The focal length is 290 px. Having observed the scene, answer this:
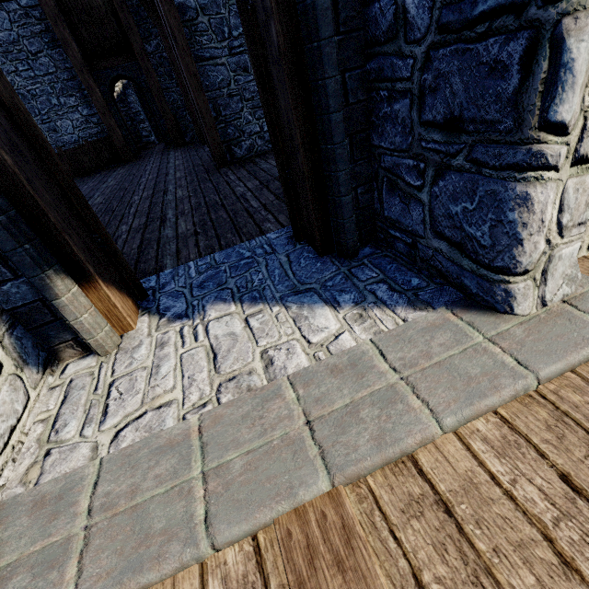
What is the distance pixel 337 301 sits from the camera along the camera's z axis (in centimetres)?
213

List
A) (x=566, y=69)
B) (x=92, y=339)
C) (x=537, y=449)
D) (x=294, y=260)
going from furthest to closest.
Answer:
(x=294, y=260) > (x=92, y=339) > (x=537, y=449) > (x=566, y=69)

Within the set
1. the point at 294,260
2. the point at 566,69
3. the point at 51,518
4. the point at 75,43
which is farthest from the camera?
the point at 75,43

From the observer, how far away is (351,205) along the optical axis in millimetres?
2260

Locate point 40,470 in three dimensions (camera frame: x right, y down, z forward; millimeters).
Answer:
(-1358, 940, 1571)

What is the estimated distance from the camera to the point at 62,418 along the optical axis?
1.83 m

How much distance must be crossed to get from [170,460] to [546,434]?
170cm

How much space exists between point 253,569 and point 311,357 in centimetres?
96

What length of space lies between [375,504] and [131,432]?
1.31m

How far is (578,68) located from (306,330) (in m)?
1.66

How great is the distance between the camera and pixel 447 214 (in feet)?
5.71

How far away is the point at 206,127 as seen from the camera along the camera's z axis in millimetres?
6352

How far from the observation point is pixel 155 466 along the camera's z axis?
1.44m

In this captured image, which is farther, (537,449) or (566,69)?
(537,449)

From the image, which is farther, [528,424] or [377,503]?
[528,424]

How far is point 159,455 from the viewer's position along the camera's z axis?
1.48 meters

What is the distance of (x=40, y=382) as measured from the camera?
2027 mm

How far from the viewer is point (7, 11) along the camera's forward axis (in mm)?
9188

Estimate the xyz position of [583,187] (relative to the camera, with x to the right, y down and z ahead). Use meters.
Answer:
(1.33, -0.50, 1.36)

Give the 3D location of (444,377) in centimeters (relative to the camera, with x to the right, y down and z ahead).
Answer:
(75, 41, 147)

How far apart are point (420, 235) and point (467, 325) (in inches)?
27.8

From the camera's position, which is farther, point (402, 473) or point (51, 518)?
point (51, 518)

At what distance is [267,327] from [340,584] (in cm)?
136
